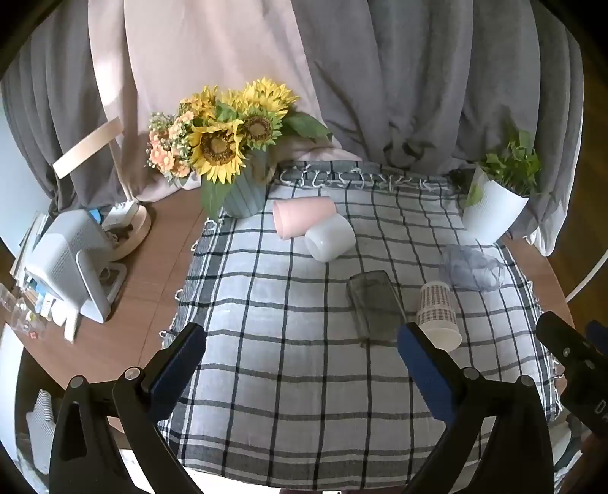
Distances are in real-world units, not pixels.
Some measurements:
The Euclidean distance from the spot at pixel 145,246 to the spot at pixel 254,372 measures 39.2 cm.
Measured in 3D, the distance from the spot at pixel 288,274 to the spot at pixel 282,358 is 14.3 cm.
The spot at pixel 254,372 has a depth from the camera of 28.7 cm.
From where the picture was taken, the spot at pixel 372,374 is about 27.9 cm away.
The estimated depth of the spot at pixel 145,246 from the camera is 45.8 cm.
